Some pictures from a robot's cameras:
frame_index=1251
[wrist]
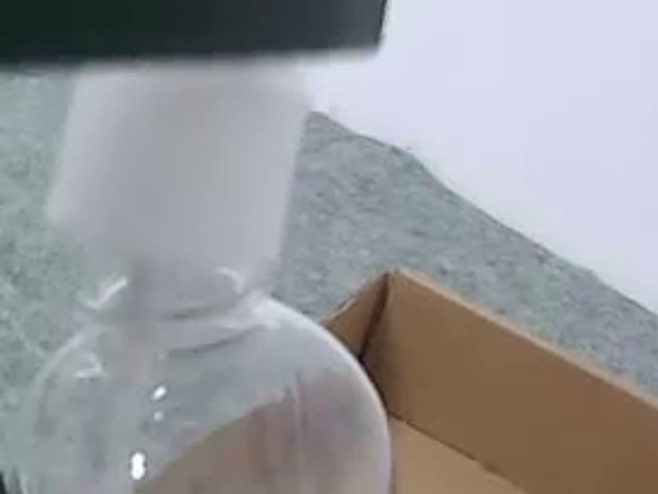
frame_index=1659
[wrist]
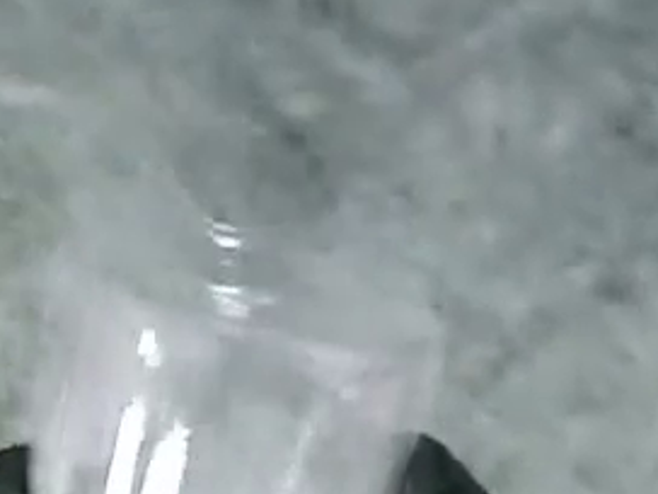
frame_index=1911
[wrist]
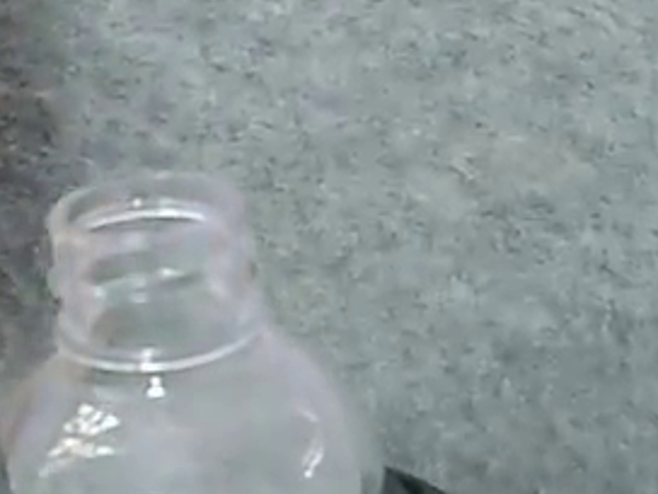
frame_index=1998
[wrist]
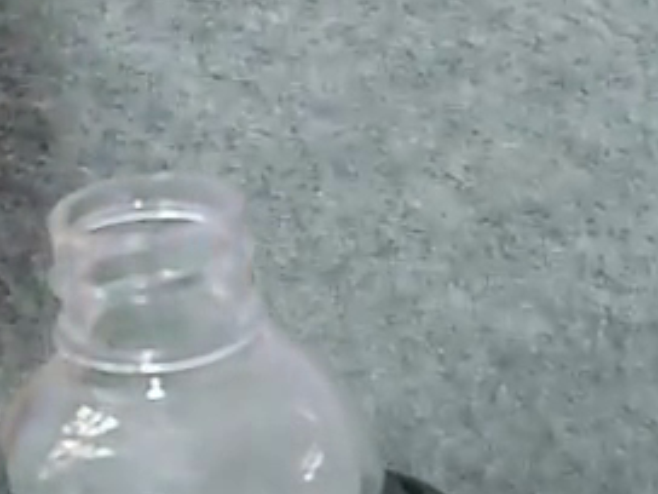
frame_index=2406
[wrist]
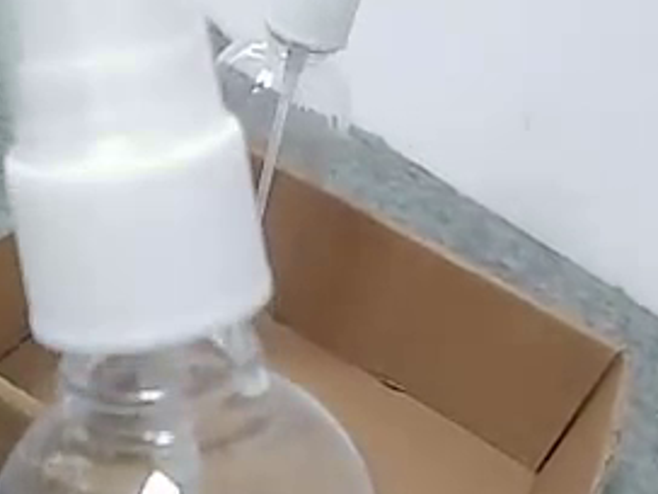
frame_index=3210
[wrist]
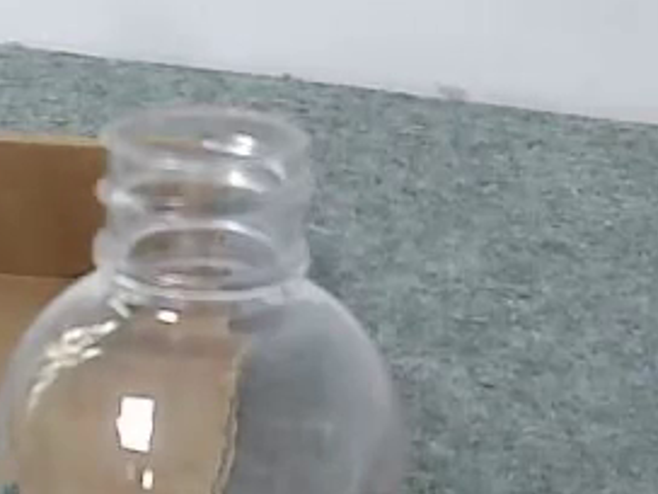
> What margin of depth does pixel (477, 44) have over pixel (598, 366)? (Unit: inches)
5.6in
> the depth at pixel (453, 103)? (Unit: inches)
22.7in
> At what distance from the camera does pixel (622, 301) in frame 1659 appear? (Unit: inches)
6.1in
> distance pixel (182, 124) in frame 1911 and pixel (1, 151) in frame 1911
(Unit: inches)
2.0in
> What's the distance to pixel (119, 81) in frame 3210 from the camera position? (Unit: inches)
22.7in
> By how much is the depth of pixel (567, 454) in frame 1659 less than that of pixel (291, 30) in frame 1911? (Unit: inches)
6.5in
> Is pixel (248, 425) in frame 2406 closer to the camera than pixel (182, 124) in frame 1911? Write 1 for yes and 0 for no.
1
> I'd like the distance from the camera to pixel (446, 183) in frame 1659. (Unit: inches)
5.8in
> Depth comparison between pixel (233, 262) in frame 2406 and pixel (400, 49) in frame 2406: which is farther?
pixel (400, 49) in frame 2406
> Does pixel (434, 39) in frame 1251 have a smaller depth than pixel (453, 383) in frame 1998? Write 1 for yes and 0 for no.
0
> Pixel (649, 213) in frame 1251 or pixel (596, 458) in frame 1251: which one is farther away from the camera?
pixel (649, 213) in frame 1251
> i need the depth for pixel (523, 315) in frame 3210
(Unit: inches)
17.4in
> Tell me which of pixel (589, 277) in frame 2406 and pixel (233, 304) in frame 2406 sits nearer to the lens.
pixel (233, 304) in frame 2406
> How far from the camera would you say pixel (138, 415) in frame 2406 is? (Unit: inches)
4.1in
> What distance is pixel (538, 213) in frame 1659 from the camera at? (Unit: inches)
5.9in
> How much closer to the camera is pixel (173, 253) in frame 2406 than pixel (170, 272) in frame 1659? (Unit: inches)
1.9in
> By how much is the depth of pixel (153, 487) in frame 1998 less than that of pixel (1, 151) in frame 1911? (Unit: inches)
6.6in
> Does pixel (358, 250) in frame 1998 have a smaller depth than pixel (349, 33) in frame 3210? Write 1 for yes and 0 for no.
1
